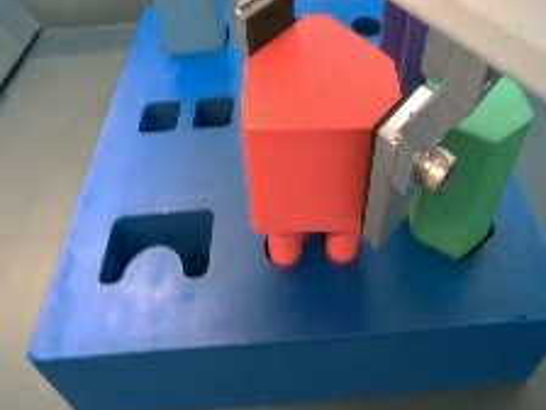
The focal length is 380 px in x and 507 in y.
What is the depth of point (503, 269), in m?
0.17
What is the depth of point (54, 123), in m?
0.31
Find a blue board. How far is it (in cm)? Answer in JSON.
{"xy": [291, 338], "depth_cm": 15.6}
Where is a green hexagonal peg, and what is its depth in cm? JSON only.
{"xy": [464, 167], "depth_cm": 14.8}
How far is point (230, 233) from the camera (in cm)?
18.4
